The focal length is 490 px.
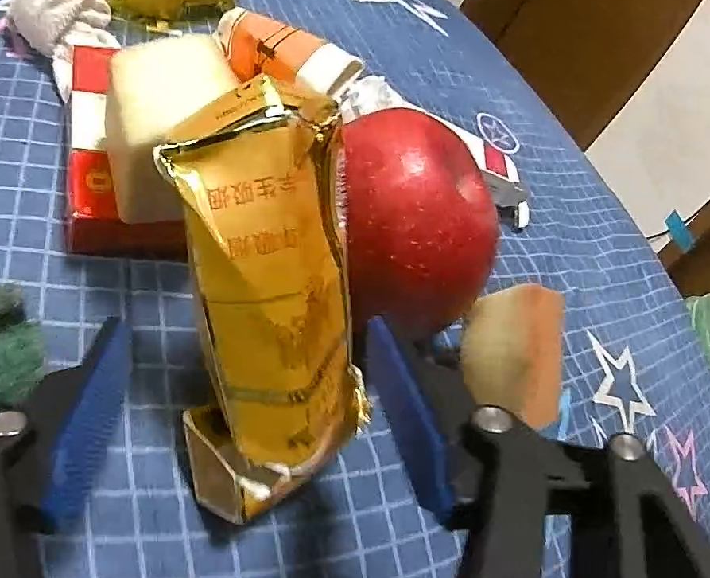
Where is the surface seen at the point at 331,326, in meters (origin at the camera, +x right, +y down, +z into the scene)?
(-0.005, 0.008, 0.108)

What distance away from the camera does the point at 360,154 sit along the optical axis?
0.13m

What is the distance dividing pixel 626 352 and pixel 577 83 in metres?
1.86

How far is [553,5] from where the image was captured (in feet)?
5.80

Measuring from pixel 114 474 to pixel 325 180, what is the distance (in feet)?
0.30

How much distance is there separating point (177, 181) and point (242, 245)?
0.02 metres

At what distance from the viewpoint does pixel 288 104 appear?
0.09 m

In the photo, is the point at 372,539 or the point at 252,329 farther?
the point at 372,539

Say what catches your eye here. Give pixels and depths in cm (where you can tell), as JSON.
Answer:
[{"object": "crumpled gold foil pack", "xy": [268, 272], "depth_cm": 9.4}, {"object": "tan sponge block", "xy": [518, 352], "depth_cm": 15.0}, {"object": "white rag", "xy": [57, 9], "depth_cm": 15.2}, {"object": "pale block", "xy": [168, 113]}, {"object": "orange-white tube", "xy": [288, 53], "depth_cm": 18.1}, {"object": "red-and-white box", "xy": [89, 161], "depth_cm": 12.7}]

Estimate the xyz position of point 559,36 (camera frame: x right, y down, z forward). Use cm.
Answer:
(93.9, -101.6, 177.4)

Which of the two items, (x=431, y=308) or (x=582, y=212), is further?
(x=582, y=212)

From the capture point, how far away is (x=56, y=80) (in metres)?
0.16

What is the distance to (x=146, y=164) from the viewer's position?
0.11m

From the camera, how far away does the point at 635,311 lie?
304 millimetres

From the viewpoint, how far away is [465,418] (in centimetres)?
8.7

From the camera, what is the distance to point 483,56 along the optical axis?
0.44 m

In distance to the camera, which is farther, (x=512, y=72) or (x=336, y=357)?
(x=512, y=72)

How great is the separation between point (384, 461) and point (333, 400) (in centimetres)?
5.2
